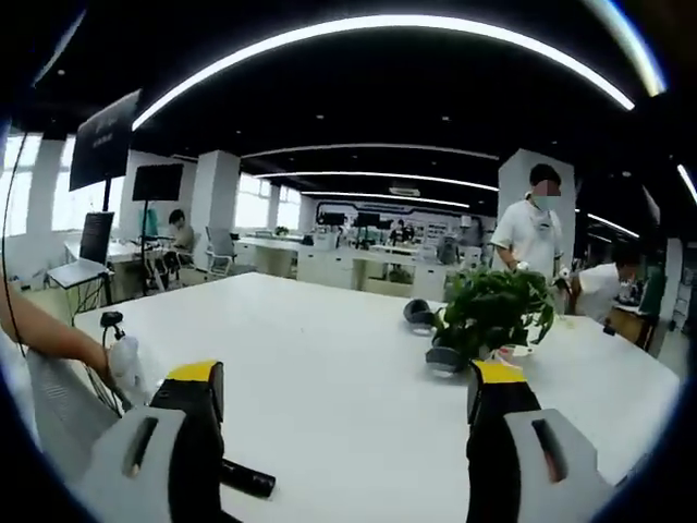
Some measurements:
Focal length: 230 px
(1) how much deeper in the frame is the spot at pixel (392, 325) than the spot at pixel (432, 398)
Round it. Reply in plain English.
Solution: 16 inches more distance.
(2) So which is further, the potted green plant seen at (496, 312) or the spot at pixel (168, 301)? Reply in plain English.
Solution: The spot at pixel (168, 301) is the more distant one.
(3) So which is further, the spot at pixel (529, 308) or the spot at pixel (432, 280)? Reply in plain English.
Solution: Probably the spot at pixel (432, 280).
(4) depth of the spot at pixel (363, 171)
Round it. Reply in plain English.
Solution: The camera is 153 inches from the spot at pixel (363, 171).
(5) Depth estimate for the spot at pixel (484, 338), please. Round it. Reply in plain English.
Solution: Maybe 19 inches.
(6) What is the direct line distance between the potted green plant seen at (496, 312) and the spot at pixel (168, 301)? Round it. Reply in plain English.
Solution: Around 45 inches, point to point.
